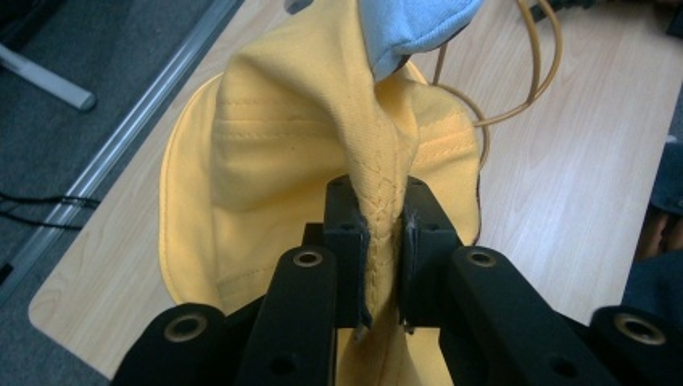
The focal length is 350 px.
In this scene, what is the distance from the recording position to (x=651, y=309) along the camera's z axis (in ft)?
1.247

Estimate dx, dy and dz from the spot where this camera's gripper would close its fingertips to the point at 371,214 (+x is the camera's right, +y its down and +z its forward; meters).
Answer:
(-0.002, -0.002, -0.025)

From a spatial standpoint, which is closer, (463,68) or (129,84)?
(463,68)

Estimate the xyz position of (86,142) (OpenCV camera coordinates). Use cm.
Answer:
(-90.4, -18.1, 122.8)

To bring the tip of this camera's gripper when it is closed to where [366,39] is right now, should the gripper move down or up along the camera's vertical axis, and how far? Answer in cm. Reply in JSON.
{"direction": "up", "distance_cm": 4.9}

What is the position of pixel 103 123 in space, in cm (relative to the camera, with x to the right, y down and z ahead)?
(-85.2, -25.3, 124.4)

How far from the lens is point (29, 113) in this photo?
129.1 cm

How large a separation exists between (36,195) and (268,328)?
1.524 meters

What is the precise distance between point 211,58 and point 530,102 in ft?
1.461

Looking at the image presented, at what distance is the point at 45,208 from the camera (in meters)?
1.159

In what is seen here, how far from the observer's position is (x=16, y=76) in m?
1.353

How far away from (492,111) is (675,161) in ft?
0.823

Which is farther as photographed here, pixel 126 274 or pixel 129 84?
pixel 129 84

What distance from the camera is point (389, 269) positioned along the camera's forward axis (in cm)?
9.0

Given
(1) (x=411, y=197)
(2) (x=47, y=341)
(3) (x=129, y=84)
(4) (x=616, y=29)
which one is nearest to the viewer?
(1) (x=411, y=197)

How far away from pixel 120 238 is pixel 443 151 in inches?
17.70

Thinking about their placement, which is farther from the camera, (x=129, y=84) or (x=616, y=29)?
(x=129, y=84)

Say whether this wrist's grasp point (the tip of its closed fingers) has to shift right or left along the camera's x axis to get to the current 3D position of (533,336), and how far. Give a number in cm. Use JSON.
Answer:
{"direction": "right", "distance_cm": 1.9}

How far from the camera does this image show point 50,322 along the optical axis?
417 mm

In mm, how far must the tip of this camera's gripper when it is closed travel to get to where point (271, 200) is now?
69

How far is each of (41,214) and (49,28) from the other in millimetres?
816

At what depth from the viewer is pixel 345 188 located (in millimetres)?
105

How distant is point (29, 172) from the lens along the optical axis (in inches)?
47.67

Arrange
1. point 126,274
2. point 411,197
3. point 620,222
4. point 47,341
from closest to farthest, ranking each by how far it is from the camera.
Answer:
point 411,197
point 620,222
point 126,274
point 47,341

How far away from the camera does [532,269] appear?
1.249ft

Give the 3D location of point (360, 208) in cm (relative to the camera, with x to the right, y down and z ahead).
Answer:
(0.5, 0.4, 9.1)

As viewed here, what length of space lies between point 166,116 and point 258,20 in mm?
201
